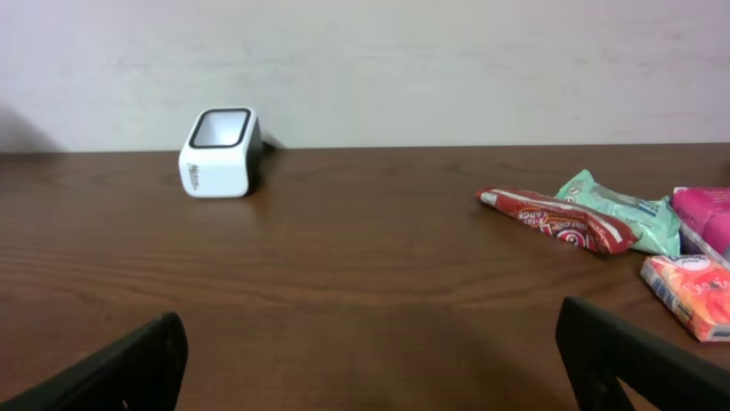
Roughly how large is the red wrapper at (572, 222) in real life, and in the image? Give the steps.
True size ≈ 15.4 cm
Endpoints: (483, 190), (631, 243)
Size in pixels = √((631 − 483)² + (243 − 190)²) = 157 px
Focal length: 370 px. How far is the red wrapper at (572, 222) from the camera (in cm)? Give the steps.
Distance = focal length × true size ÷ size in pixels = 370 × 15.4 ÷ 157 = 36.3 cm
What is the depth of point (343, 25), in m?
0.514
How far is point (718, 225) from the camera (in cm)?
31.9
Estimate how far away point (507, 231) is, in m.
0.405
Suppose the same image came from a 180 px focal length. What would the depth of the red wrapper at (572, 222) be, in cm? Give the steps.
Distance = focal length × true size ÷ size in pixels = 180 × 15.4 ÷ 157 = 17.7 cm
